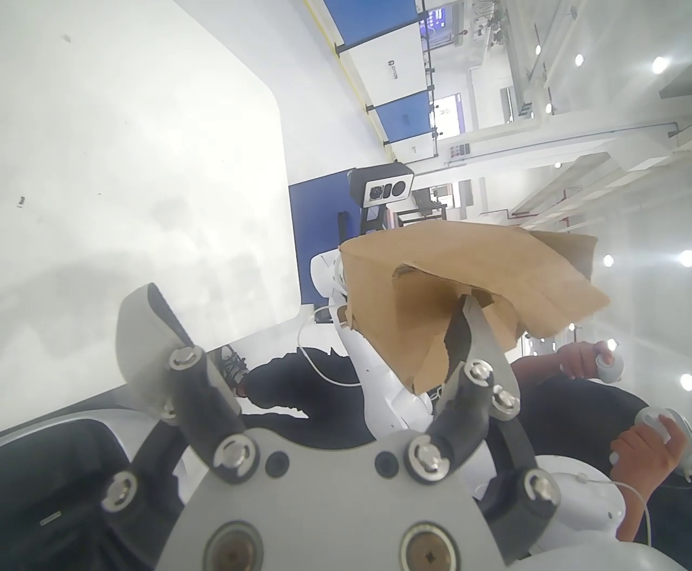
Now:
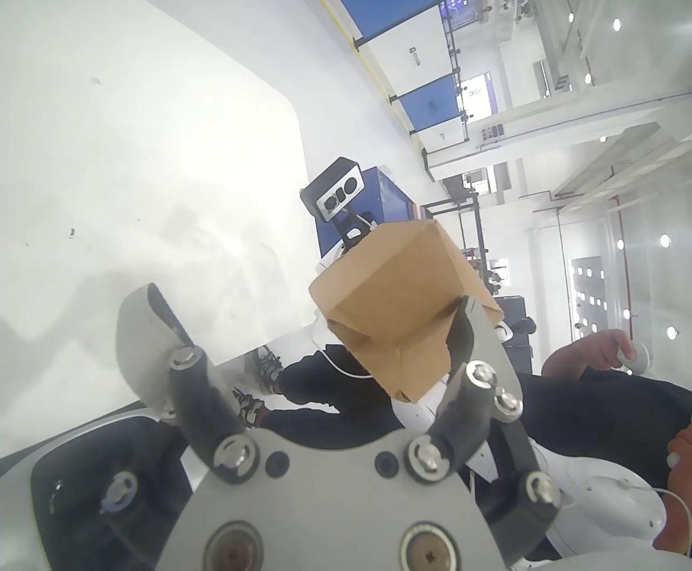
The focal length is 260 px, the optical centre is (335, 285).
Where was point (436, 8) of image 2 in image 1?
[416, 26]
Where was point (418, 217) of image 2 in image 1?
[391, 222]
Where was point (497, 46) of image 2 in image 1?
[469, 69]
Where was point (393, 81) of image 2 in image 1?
[371, 91]
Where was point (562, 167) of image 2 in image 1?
[520, 188]
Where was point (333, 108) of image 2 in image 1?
[311, 110]
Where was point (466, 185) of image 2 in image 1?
[433, 198]
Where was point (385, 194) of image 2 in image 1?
hidden
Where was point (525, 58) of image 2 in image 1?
[493, 83]
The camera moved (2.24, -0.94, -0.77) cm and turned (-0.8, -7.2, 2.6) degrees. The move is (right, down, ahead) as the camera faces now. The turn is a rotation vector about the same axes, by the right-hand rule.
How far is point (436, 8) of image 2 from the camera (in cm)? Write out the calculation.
In image 1: (416, 26)
Lens distortion: too large to triangulate
Depth by eye ≈ 278.7 cm
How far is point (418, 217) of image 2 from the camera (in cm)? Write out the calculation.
In image 1: (391, 222)
Lens distortion: small
Without the rotation = (391, 222) rotated by (0.8, 7.2, -2.6) degrees = (423, 212)
Parallax in x = 423 − 418 = 5 px, too small to triangulate
Depth by eye ≈ 119.9 cm
